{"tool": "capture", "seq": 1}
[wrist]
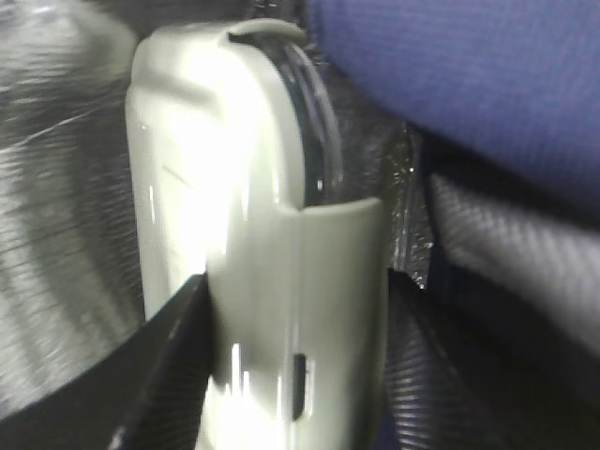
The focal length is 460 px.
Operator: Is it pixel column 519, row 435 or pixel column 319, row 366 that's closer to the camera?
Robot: pixel column 519, row 435
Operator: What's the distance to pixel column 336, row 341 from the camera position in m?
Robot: 0.089
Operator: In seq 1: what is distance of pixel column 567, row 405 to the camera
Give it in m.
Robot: 0.065
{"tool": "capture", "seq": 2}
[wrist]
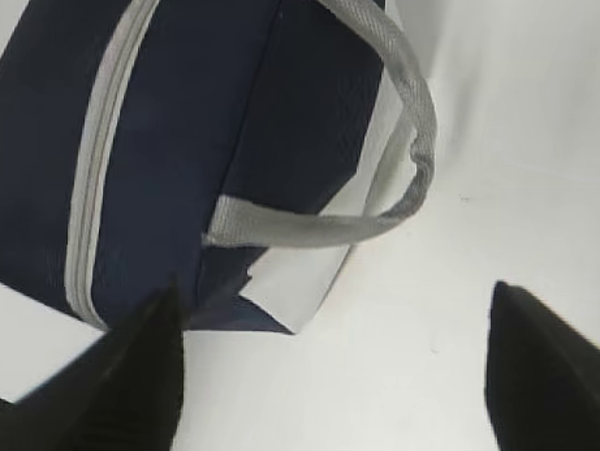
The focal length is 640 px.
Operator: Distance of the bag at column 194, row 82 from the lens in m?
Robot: 0.254
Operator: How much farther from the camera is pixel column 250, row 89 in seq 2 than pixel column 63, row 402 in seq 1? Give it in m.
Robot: 0.188
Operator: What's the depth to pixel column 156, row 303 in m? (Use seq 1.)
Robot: 0.152
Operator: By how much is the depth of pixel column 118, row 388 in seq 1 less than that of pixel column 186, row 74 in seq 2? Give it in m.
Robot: 0.184
